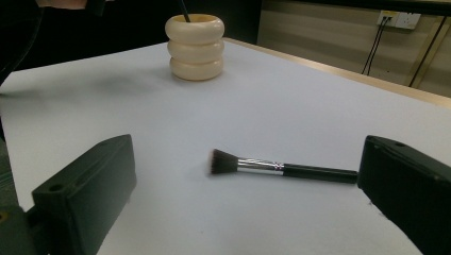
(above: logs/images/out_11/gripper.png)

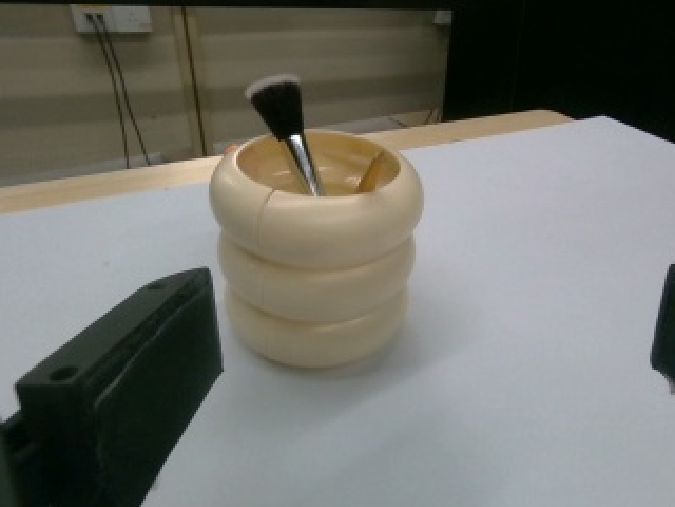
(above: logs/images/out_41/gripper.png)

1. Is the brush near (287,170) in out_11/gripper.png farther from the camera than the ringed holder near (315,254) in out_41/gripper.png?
Yes.
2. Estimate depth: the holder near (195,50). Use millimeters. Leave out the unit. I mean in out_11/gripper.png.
385
